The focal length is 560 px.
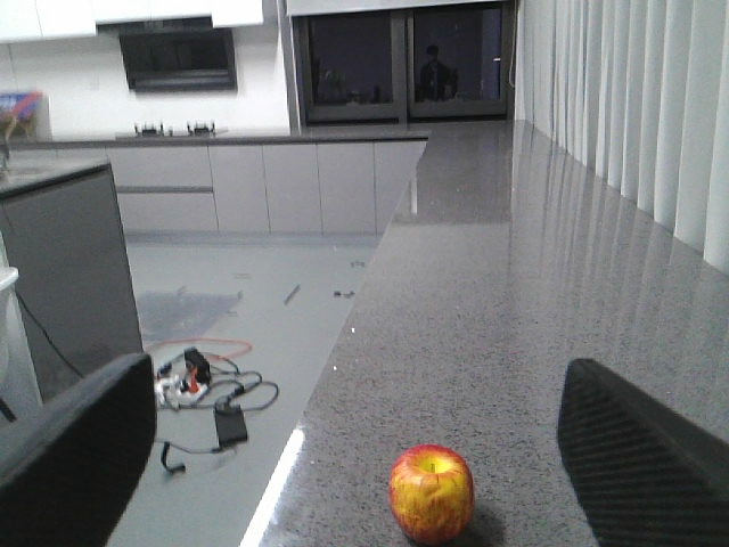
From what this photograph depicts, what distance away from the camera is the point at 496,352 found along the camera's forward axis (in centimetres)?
80.6

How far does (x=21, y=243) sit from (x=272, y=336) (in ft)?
4.172

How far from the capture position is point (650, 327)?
0.865 meters

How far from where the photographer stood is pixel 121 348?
7.788ft

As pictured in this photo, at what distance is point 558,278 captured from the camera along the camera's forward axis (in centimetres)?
108.2

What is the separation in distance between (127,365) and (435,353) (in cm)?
72.4

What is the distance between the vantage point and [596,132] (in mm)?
2110

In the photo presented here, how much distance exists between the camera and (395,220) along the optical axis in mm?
1534

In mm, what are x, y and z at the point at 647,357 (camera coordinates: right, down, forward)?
(390, 139, 777)

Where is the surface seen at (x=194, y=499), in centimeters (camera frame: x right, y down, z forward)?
(-52.0, 75.4, 175.3)

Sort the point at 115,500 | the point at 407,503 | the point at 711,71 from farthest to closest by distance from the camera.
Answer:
the point at 711,71, the point at 407,503, the point at 115,500

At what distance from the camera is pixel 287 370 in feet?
8.131

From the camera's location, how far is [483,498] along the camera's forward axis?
0.533 metres

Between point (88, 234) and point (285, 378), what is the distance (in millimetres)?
970

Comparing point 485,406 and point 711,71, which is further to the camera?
point 711,71

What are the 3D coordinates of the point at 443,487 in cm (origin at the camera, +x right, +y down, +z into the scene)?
(6.6, 19.0, 46.4)

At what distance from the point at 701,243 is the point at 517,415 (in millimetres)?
794

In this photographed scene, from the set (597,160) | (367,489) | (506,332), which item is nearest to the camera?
(367,489)

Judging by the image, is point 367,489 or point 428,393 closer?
point 367,489

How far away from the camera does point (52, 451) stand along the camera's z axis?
0.086 metres

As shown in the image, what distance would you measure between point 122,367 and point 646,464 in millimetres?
95

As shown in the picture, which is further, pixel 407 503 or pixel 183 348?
pixel 183 348

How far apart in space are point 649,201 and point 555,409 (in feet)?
3.470
